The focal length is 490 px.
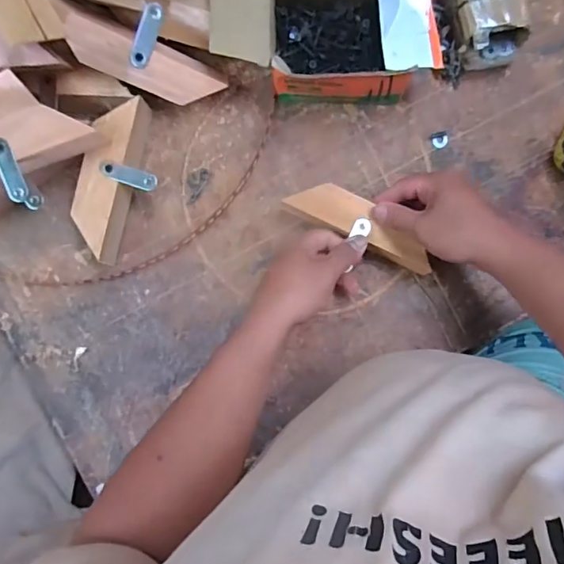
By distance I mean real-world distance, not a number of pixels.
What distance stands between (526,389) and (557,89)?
0.366m

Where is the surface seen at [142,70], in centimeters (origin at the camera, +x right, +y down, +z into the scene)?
(-12.6, -19.4, 48.3)

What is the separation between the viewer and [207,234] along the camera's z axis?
52.0cm

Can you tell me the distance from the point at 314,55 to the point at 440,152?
6.34 inches

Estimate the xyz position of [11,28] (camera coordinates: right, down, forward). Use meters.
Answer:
(-0.207, -0.195, 0.418)

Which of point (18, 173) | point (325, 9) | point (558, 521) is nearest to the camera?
point (558, 521)

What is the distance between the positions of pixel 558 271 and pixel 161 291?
14.59 inches

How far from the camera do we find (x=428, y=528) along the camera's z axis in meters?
0.205

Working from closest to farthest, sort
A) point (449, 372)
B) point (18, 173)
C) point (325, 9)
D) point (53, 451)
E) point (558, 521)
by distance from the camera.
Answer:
point (558, 521), point (449, 372), point (18, 173), point (325, 9), point (53, 451)

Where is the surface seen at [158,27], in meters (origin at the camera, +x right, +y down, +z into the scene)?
(-0.108, -0.226, 0.468)

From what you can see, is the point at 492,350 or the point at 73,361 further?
the point at 492,350

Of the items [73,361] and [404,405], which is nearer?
[404,405]

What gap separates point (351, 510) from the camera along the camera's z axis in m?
0.211

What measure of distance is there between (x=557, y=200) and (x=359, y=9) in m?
0.279

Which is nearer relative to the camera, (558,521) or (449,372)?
(558,521)

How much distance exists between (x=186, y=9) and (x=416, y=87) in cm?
23.7

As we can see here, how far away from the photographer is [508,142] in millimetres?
505

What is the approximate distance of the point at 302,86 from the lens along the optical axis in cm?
49.2

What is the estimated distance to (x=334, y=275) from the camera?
1.442 feet

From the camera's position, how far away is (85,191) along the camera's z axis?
19.34 inches

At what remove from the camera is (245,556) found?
0.638ft

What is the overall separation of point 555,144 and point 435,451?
40.8 cm

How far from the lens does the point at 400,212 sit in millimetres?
442
